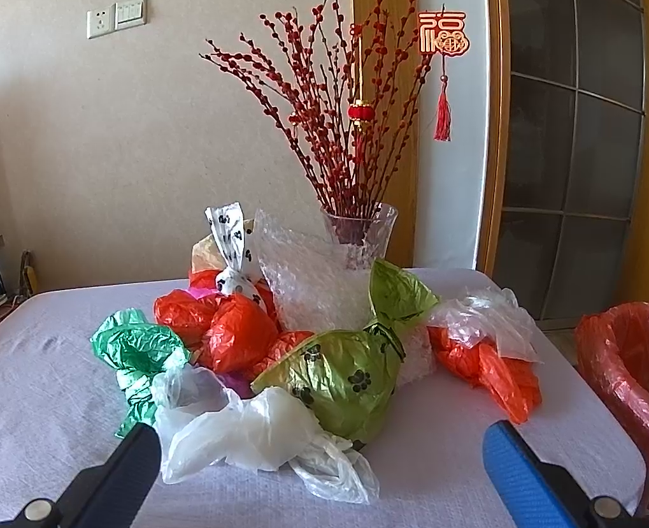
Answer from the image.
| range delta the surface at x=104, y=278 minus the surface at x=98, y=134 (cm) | 15 |
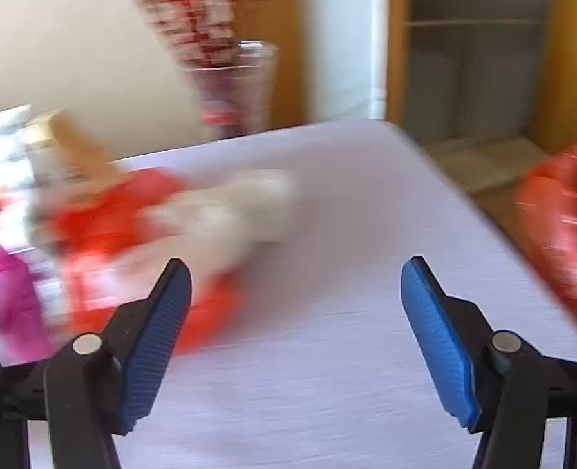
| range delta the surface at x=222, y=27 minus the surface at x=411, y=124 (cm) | -95 |
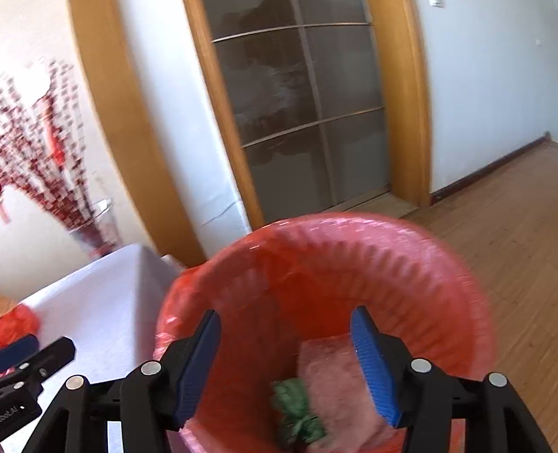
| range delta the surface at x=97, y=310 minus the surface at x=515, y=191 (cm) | -111 |
